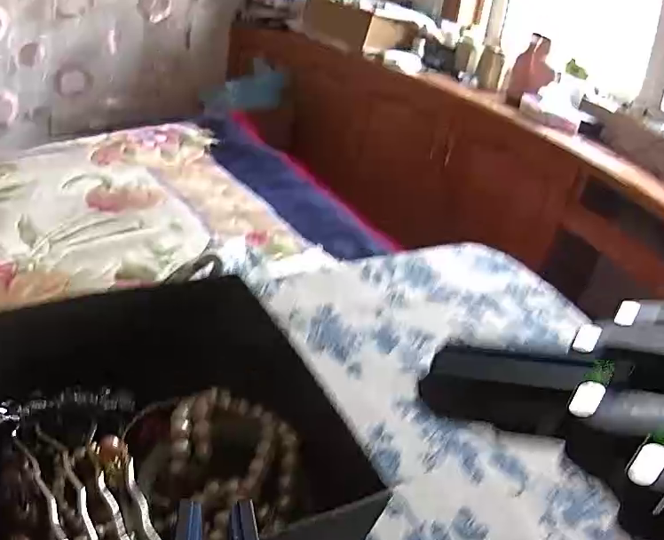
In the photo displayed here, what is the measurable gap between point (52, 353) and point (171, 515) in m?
0.080

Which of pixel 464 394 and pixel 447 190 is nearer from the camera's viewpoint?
pixel 464 394

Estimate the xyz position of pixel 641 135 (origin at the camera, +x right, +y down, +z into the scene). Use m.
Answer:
(0.912, -0.428, 1.383)

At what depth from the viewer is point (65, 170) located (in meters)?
1.095

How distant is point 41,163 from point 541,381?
1236 millimetres

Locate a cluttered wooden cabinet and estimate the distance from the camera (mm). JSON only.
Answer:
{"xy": [481, 150], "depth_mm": 1424}

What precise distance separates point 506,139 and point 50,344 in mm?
1353

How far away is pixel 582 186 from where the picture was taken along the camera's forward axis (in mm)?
1226

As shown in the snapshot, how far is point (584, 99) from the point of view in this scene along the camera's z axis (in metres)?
1.519

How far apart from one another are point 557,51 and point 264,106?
99.3cm

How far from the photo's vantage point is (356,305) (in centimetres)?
34.7

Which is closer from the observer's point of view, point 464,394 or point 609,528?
point 464,394

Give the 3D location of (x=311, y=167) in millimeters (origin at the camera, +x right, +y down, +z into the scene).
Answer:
(-65, -366, 1932)

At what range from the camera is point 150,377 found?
22.4cm

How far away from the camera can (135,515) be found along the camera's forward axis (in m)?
0.168

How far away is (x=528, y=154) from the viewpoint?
1319 mm

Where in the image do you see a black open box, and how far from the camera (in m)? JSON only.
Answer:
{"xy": [129, 336], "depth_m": 0.213}

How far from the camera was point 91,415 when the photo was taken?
20.2 centimetres

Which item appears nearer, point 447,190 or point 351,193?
point 447,190

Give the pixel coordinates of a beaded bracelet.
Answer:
[249, 438]
